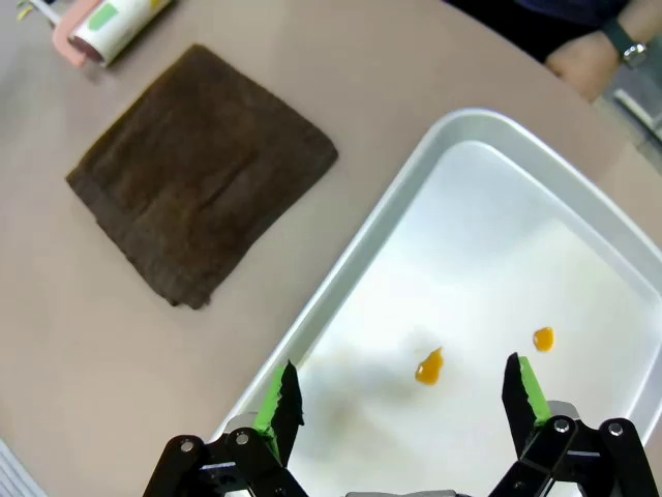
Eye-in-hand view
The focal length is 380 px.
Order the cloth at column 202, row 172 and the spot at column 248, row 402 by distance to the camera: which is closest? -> The spot at column 248, row 402.
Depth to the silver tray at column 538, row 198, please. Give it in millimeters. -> About 254 millimeters.
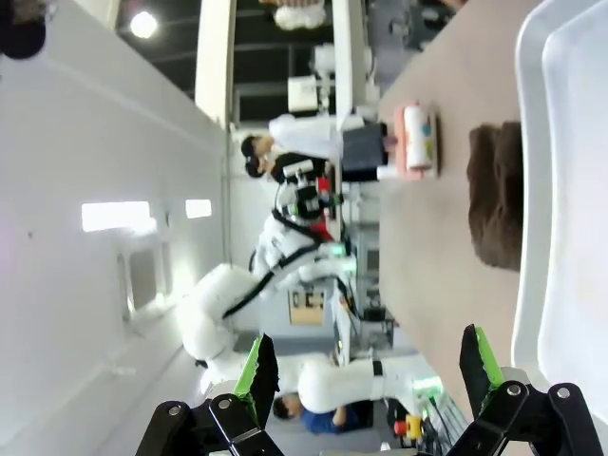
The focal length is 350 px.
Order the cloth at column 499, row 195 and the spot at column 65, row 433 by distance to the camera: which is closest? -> The cloth at column 499, row 195.
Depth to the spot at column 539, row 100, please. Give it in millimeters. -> About 251 millimeters.
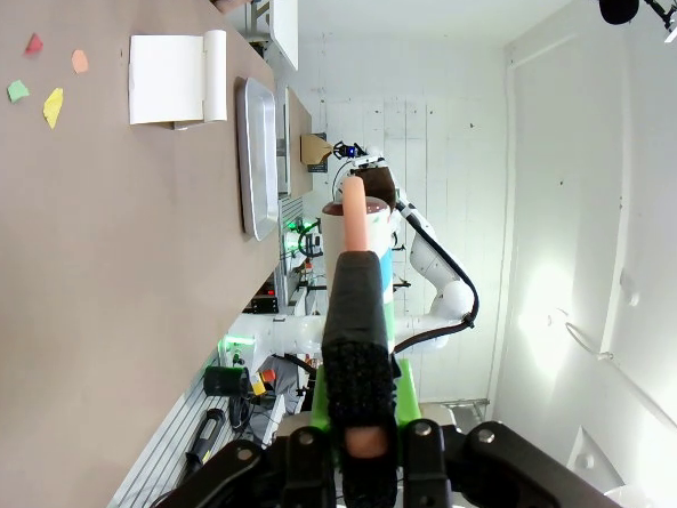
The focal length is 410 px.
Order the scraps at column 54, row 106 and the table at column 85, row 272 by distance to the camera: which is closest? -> The scraps.
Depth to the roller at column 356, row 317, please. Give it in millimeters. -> About 117 millimeters.
